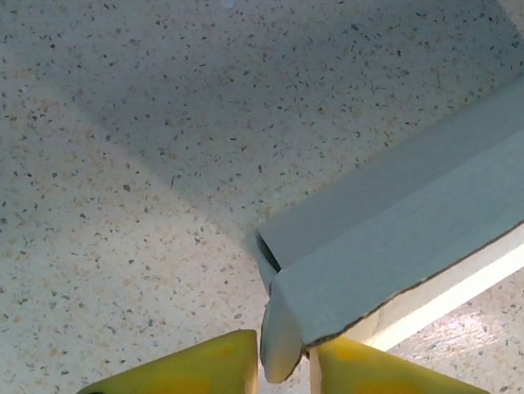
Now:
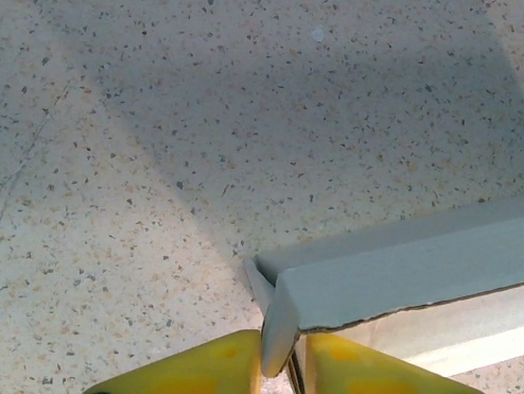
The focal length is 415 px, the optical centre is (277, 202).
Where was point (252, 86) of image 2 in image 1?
[174, 71]
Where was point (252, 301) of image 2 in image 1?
[226, 282]
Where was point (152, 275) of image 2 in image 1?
[122, 281]
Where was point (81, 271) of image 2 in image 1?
[53, 293]
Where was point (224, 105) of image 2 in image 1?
[150, 98]
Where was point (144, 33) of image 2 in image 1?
[53, 46]
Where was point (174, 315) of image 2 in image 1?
[154, 314]
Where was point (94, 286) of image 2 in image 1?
[70, 304]
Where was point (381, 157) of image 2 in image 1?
[321, 110]
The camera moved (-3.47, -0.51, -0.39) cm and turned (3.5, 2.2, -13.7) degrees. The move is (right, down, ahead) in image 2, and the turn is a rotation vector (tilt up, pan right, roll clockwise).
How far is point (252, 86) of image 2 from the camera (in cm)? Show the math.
Match in image 1: (174, 71)
Lens distortion: small
Without the rotation = (174, 71) rotated by (-3.5, -2.2, 13.7) degrees = (190, 75)
Disparity in x = 190 - 252 = -62 px
Pixels from centre = 190 - 277 = -87 px
Depth = (focal length · move right - pixels from centre · move ahead) / disparity = (415 · (-3.47) - (-87) · (-0.39)) / (-62) = (-1440.05 - 33.93) / (-62) = -1473.98 / (-62) = 23.8 cm
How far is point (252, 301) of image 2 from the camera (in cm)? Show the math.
Match in image 1: (226, 282)
Lens distortion: small
Without the rotation = (226, 282) rotated by (-3.5, -2.2, 13.7) degrees = (188, 292)
Disparity in x = 188 - 252 = -64 px
Pixels from centre = 188 - 277 = -89 px
Depth = (focal length · move right - pixels from centre · move ahead) / disparity = (415 · (-3.47) - (-89) · (-0.39)) / (-64) = (-1440.05 - 34.71) / (-64) = -1474.76 / (-64) = 23.0 cm
